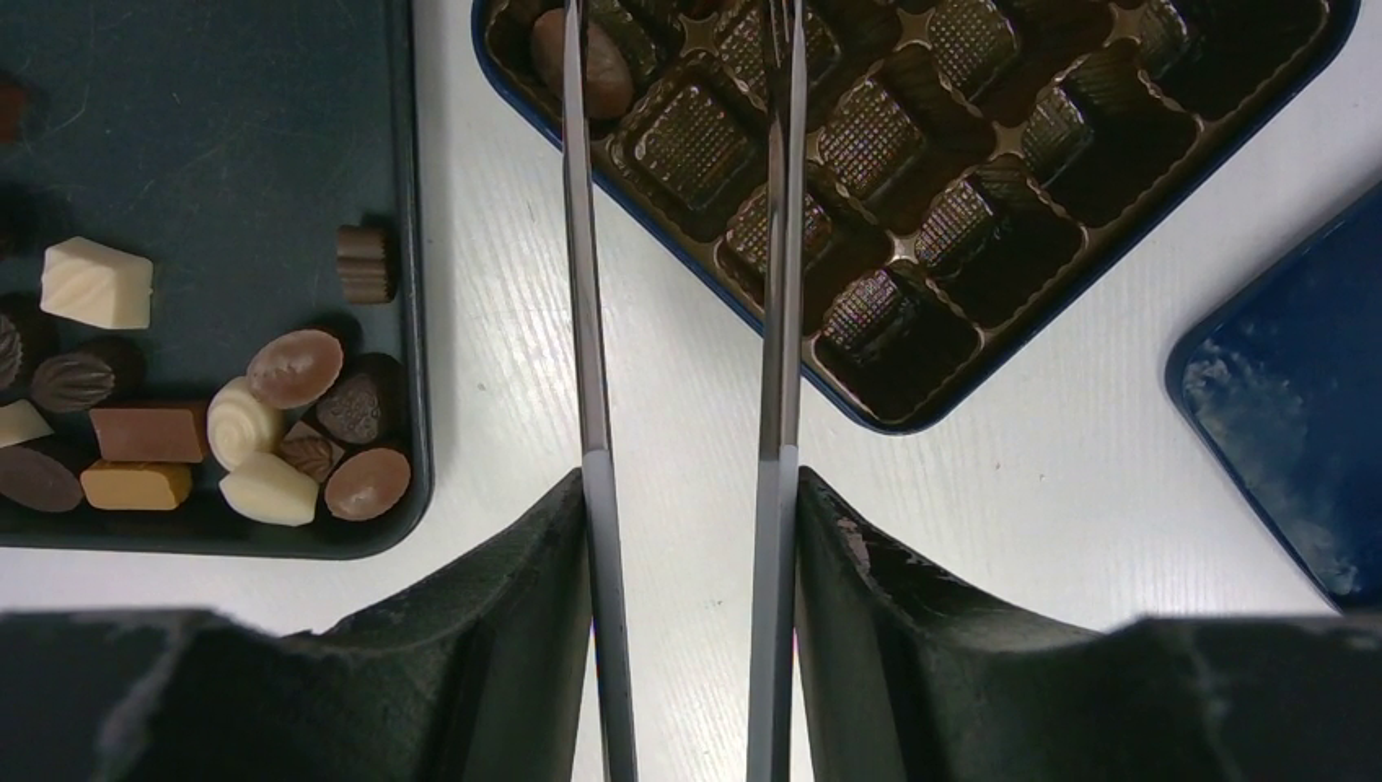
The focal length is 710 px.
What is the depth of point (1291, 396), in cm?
28.9
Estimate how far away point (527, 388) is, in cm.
27.5
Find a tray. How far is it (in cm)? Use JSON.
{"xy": [217, 142], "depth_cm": 23.9}
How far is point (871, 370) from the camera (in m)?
0.242
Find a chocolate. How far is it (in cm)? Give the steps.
Location: (88, 375)
Edge pixels: (78, 347), (96, 405)
Apparent span = √((96 - 78)² + (405 - 347)²) = 61 px
Physical span ≈ 2.1 cm
Depth = focal length · physical span / apparent span = 710 · 2.1 / 61 = 24.4 cm
